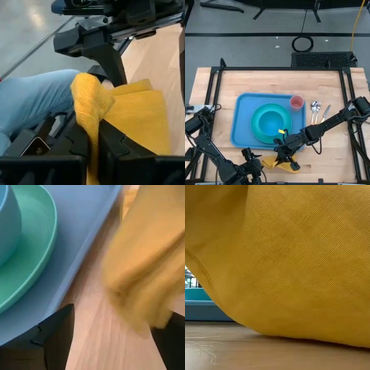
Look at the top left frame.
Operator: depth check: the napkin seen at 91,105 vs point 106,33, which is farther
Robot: Point 106,33
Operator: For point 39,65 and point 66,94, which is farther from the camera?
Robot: Point 39,65
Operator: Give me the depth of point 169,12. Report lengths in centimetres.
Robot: 15.5 cm
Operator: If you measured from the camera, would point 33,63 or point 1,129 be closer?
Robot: Point 1,129
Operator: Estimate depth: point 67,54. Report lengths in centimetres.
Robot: 18.3 cm
